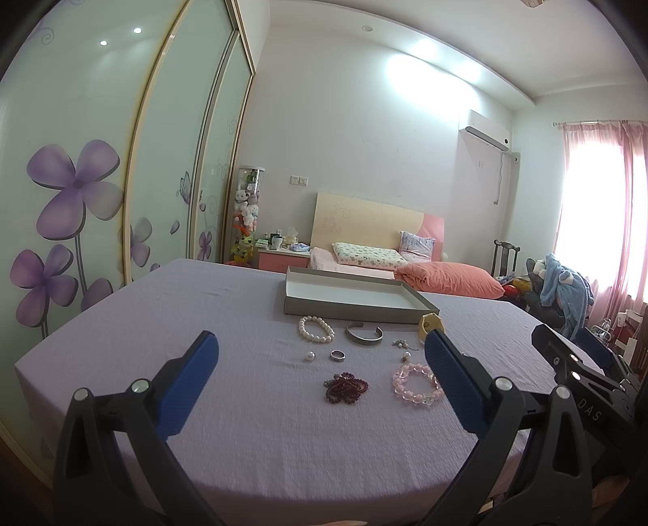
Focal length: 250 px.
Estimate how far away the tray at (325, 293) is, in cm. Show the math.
Real span ≈ 34.4 cm
Opposite edges: (285, 290), (433, 305)
Apparent span = √((433 − 285)² + (305 − 290)²) = 149 px
Distance = focal length × real span / apparent span = 250 × 34.4 / 149 = 57.7 cm
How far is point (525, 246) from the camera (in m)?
2.348
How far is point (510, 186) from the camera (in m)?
2.653
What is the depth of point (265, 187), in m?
2.360
